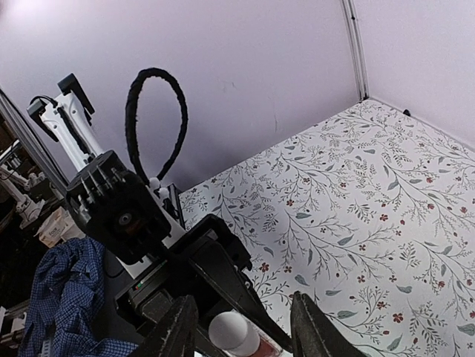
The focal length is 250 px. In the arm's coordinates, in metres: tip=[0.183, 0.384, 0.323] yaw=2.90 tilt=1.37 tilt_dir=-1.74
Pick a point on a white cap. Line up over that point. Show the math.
White cap: pixel (231, 332)
Where the gripper would land: (265, 330)
Offset right in the picture ≈ -0.002 m
Offset up in the picture ≈ -0.013 m
Picture right, in the arm's axes = (cos(yaw), sin(yaw)) = (cos(2.90), sin(2.90)) = (-0.971, 0.239)
Picture up, in the arm's axes = (-sin(yaw), cos(yaw)) = (-0.239, -0.971)
Move = offset right · picture right + offset up · picture up = -0.002 · (-0.971, 0.239) + (-0.013) · (-0.239, -0.971) = (0.005, 0.012) m
Target = tip + move = (0.183, 0.384) + (0.005, 0.012) = (0.188, 0.396) m
Length of the move = √(0.005² + 0.012²) = 0.013 m
Lined up to begin with (within 0.02 m)? 0.013 < 0.02, so yes
